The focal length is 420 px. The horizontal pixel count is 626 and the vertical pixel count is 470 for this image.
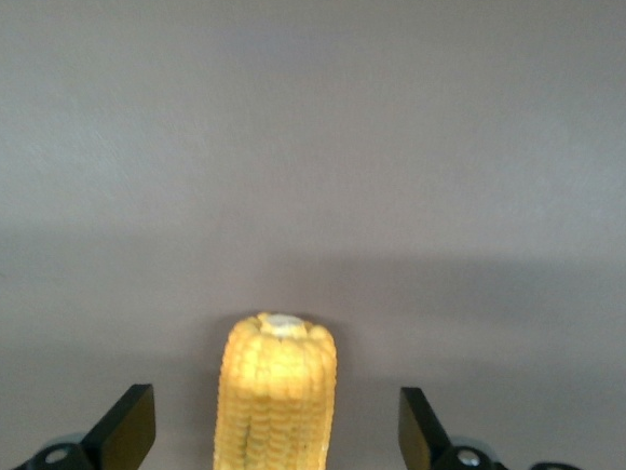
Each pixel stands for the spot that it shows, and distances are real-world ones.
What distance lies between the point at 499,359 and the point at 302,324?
0.10m

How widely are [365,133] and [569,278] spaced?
12.2 cm

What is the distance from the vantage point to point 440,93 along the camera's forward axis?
197 millimetres

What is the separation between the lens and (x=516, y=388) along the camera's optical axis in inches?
8.10

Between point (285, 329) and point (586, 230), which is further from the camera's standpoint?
point (586, 230)

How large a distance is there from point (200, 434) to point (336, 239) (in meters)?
0.12

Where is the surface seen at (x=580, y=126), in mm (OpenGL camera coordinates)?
(127, 51, -199)

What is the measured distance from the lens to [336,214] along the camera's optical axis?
199 mm

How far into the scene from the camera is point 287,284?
201 mm

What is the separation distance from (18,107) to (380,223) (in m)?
0.18

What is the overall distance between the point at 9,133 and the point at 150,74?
73 mm

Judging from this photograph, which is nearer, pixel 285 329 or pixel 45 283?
pixel 285 329

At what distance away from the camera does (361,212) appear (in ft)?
0.66

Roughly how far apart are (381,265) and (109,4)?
0.574 feet

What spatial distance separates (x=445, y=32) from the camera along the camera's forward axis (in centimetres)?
19.5

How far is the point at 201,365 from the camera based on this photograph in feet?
0.67

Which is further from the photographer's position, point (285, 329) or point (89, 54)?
point (89, 54)

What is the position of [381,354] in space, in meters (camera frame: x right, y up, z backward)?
(0.034, -0.059, -0.204)

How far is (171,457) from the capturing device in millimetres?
205

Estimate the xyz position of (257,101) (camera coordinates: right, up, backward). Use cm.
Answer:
(-2.6, 6.2, -19.6)

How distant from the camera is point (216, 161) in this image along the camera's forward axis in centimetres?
19.7
